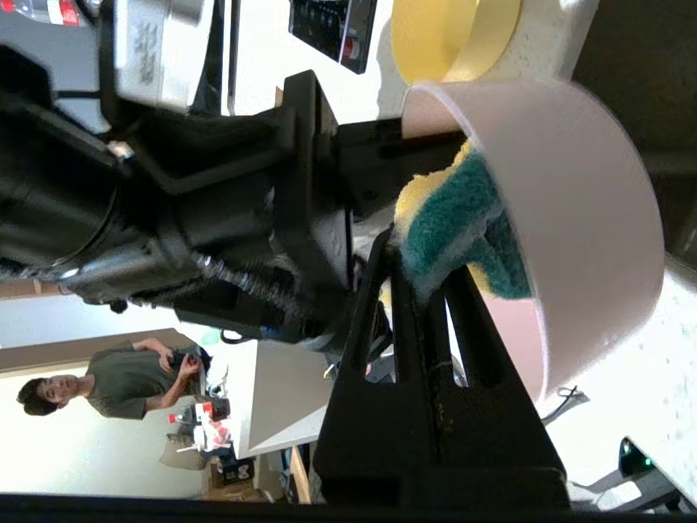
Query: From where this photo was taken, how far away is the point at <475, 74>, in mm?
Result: About 353 mm.
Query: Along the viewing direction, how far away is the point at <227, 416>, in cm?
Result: 170.4 cm from the camera.
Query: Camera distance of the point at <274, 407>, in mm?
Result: It's 1664 mm away.
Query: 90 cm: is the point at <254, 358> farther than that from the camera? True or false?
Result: true
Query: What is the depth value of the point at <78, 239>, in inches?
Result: Close to 7.5 in.
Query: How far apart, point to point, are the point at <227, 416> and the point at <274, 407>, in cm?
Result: That's roughly 18.3 cm.
